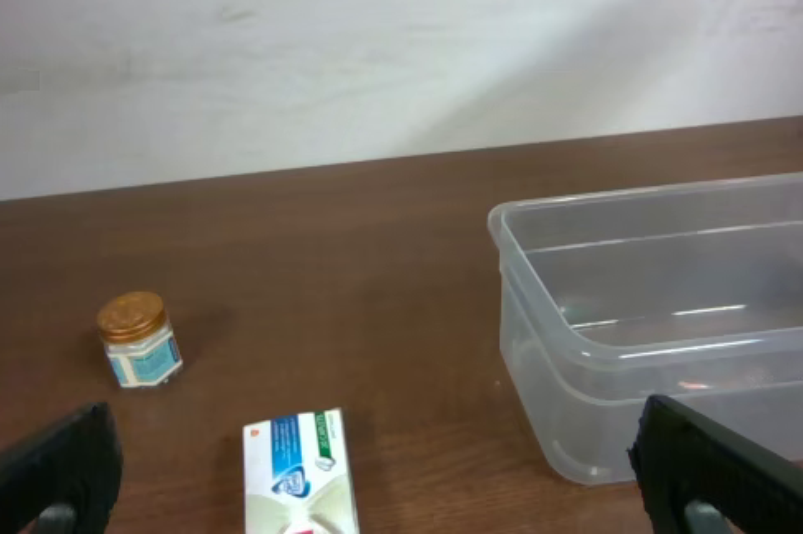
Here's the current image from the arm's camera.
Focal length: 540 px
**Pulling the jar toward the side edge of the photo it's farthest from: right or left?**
right

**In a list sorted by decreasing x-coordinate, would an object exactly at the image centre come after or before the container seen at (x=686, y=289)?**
after

